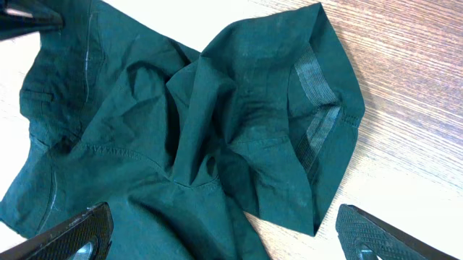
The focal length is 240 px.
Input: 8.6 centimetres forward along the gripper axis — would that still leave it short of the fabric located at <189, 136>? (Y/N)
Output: Y.
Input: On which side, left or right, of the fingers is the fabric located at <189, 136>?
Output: Left.
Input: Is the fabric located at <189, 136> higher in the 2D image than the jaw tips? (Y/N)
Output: Y.
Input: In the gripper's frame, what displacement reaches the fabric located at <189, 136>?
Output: Left: 3.8 centimetres / down: 2.6 centimetres / forward: 12.6 centimetres.
